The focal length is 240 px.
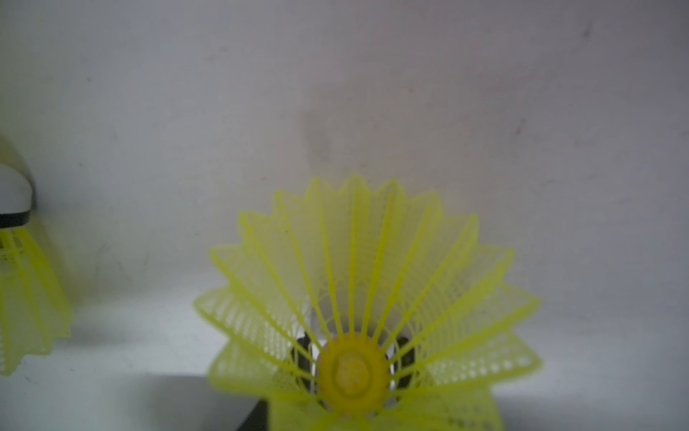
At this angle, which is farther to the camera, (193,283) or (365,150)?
(193,283)

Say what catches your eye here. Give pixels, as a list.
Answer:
- lone shuttlecock (354, 261)

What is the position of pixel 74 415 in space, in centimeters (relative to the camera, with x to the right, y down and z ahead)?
(-19.2, 13.3, 17.1)

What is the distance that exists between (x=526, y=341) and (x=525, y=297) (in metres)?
0.017

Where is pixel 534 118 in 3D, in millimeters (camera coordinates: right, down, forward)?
(49, -23, 62)

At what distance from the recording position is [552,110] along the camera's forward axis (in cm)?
6.1

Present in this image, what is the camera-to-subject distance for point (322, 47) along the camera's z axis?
0.067 m

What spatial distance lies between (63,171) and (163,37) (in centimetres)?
7.4

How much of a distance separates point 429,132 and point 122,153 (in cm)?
11.1

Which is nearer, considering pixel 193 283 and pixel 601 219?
pixel 601 219

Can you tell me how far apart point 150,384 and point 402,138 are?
185 mm

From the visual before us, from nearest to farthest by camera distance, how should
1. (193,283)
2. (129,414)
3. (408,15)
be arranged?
(408,15) < (193,283) < (129,414)

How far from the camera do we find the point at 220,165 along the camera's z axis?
8.4 cm

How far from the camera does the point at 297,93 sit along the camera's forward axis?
72 millimetres

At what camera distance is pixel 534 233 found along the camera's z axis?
0.071 meters

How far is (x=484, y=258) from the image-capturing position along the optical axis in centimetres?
7.6

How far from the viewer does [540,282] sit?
75 mm

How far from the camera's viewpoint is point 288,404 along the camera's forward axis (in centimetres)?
6.8
